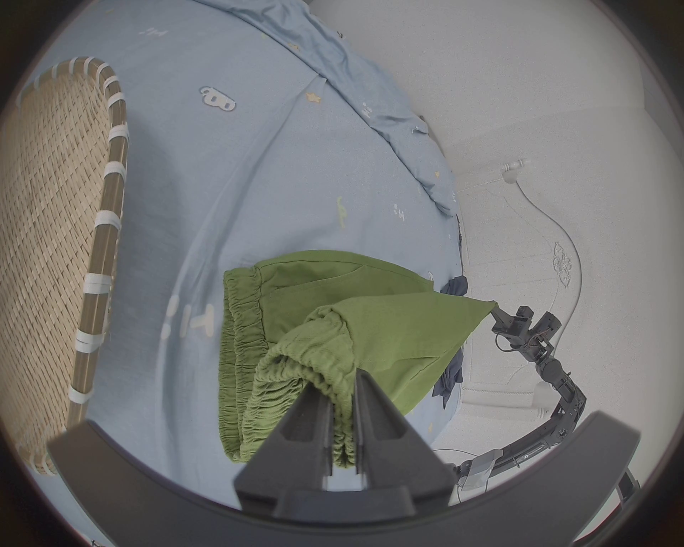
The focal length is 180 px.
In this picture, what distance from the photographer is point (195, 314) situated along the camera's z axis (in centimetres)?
12.3

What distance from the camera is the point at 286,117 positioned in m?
0.213

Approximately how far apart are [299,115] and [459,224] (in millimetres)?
1092

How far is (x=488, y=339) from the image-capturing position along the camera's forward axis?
0.742 m

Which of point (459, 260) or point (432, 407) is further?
point (459, 260)

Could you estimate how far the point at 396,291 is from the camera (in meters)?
0.321

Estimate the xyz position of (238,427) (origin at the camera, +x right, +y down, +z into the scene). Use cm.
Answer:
(-9.0, 13.5, 11.9)

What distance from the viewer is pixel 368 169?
13.62 inches

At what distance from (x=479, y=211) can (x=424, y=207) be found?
0.681 m

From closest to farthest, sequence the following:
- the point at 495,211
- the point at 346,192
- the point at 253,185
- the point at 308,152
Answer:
the point at 253,185, the point at 308,152, the point at 346,192, the point at 495,211

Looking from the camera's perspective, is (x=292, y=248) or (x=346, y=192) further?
(x=346, y=192)

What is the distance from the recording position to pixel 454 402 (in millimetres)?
648

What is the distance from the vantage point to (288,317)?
172 millimetres

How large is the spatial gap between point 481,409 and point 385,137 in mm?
1202

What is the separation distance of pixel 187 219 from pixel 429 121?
1.748 m

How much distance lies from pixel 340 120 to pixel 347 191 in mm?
178

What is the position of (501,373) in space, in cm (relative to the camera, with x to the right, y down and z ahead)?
(76.4, 47.6, 64.4)

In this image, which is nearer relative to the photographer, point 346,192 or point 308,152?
point 308,152

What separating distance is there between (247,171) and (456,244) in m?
0.995

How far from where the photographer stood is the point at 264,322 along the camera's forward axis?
0.152 meters

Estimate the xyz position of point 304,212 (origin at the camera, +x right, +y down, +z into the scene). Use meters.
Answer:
(-0.046, -0.075, 0.219)

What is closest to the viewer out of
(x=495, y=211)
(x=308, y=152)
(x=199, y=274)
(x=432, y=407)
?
(x=199, y=274)

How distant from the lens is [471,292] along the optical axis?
34.60 inches
